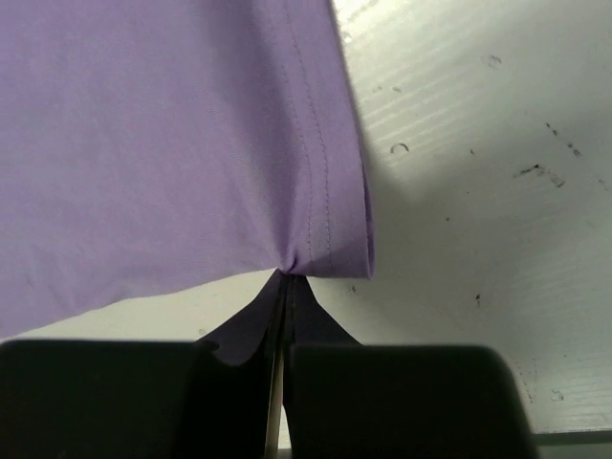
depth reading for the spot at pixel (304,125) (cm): 13.4
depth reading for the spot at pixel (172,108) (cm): 14.6
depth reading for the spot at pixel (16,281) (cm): 24.4
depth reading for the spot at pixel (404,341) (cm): 17.2
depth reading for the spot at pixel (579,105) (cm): 10.7
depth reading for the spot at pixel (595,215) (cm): 12.0
